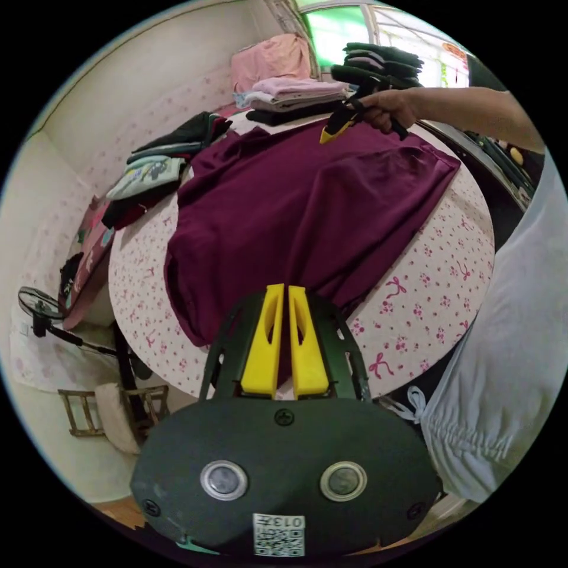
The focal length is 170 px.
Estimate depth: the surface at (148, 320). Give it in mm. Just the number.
267
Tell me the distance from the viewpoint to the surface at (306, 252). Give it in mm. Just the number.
224
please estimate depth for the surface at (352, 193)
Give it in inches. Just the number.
9.8
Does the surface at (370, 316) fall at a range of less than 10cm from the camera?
nope
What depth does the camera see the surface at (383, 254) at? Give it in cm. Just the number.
21.1
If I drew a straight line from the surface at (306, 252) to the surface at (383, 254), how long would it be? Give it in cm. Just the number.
11.1
